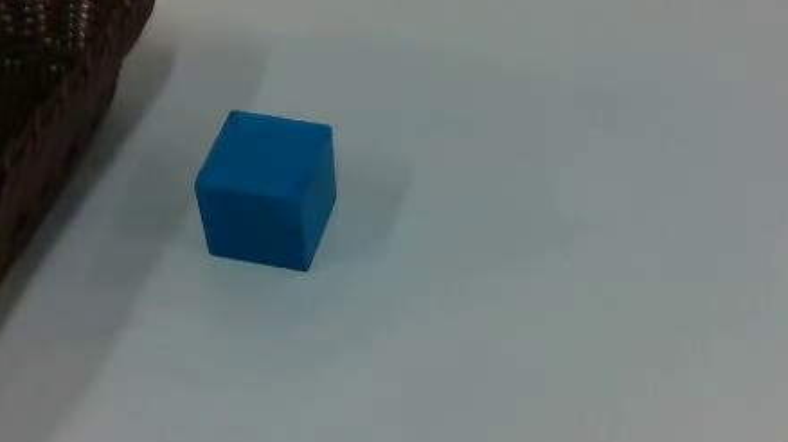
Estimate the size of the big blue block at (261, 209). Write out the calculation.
Real span: about 6.7 cm
Endpoints: (253, 260), (278, 117)
Span in the image = sqrt((278 - 253)^2 + (260 - 117)^2) = 145 px
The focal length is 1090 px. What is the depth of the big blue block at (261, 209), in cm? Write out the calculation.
Distance = focal length * real span / span in the image = 1090 * 6.7 / 145 = 50.4 cm
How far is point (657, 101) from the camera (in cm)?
58.4
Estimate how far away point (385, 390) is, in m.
0.464
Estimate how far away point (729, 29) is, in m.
0.624
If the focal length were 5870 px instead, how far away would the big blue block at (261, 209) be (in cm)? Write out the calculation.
Distance = focal length * real span / span in the image = 5870 * 6.7 / 145 = 271.2 cm
